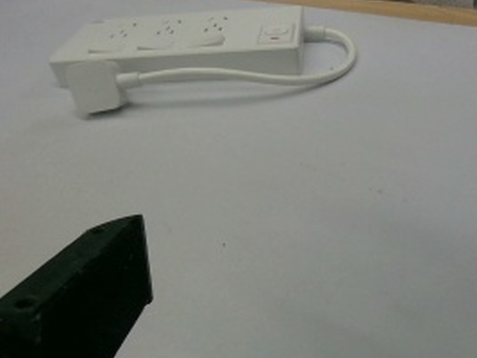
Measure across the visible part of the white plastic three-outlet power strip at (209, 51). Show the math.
Physical size ≈ 25.3 cm
Opposite edges: (53, 72), (344, 34)
Apparent size = √((344 - 53)² + (72 - 34)²) = 293 px
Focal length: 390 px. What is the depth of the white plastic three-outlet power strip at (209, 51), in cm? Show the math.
Depth = focal length × physical size / apparent size = 390 × 25.3 / 293 = 33.7 cm
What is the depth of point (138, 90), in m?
0.324
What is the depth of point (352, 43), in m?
0.333
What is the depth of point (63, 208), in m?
0.231
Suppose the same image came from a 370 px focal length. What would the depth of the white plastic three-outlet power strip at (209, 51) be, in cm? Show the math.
Depth = focal length × physical size / apparent size = 370 × 25.3 / 293 = 31.9 cm
